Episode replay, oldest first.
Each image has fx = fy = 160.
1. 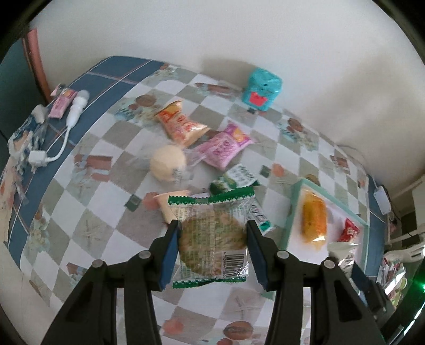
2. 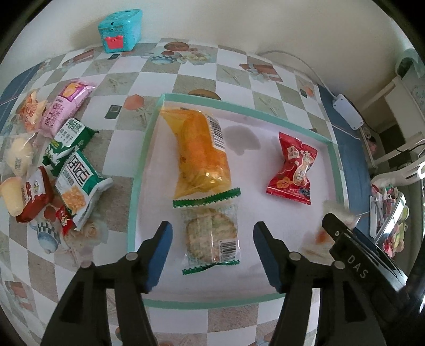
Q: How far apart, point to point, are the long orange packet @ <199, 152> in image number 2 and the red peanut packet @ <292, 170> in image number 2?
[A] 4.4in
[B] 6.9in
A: [A] 4.4in
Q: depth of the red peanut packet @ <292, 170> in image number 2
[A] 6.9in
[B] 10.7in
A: [A] 6.9in
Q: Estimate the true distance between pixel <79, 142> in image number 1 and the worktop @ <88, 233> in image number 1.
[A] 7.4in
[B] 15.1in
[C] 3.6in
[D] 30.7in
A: [A] 7.4in
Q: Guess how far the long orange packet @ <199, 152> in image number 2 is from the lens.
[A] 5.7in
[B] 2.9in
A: [A] 5.7in
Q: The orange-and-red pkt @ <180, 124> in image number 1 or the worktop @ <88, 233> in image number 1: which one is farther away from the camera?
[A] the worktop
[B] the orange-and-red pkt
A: [B] the orange-and-red pkt
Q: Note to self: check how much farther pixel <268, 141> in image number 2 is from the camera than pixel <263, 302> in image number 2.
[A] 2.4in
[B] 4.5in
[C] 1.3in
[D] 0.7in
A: [A] 2.4in
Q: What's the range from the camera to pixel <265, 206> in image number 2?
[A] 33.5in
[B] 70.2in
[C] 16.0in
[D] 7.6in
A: [D] 7.6in
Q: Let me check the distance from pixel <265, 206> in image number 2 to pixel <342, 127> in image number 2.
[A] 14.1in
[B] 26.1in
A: [A] 14.1in
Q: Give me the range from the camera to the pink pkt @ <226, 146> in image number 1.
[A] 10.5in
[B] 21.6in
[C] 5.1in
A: [A] 10.5in
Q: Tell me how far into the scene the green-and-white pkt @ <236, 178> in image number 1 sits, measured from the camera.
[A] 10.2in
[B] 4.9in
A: [A] 10.2in
